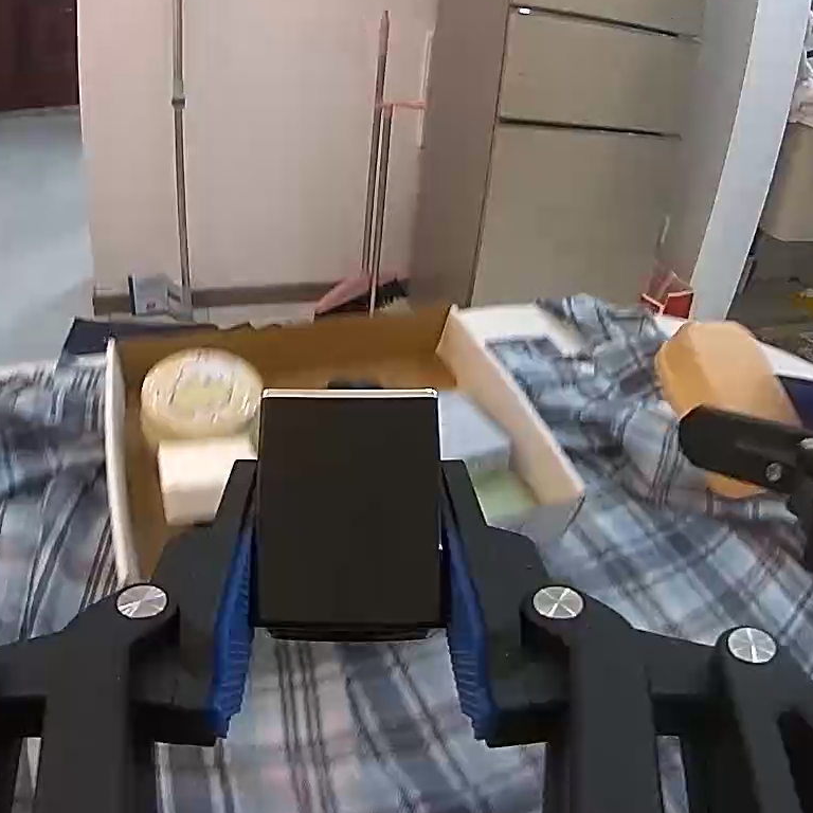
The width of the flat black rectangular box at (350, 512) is 1 inch.
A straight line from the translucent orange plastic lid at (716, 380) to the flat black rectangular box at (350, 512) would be 6 inches long.
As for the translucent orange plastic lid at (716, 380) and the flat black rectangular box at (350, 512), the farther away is the translucent orange plastic lid.
